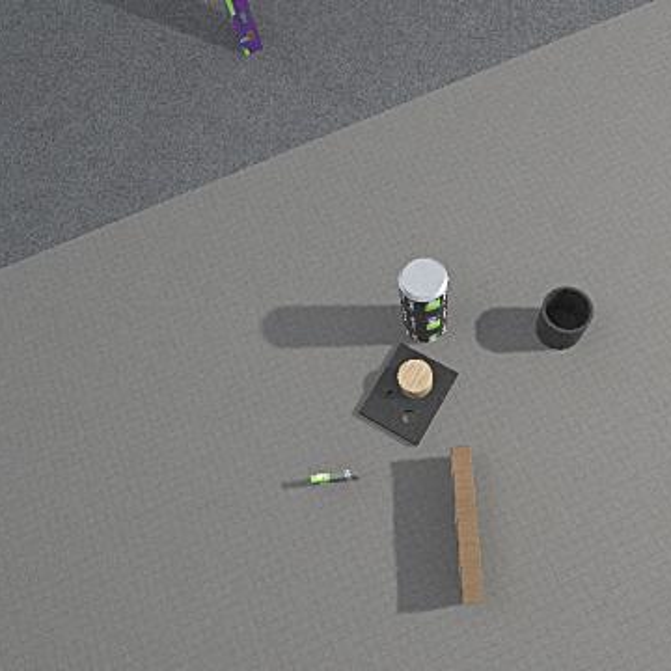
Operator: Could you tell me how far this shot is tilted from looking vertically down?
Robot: 22°
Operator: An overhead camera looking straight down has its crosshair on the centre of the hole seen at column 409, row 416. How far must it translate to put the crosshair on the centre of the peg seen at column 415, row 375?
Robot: 4 centimeters
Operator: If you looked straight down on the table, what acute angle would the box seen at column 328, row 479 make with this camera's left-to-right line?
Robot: 6°
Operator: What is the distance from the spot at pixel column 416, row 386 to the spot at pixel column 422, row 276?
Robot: 14 centimeters
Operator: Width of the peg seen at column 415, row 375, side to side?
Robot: 4 centimeters
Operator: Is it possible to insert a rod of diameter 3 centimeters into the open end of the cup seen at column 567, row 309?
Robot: yes
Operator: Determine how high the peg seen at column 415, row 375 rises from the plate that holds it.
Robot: 3 centimeters
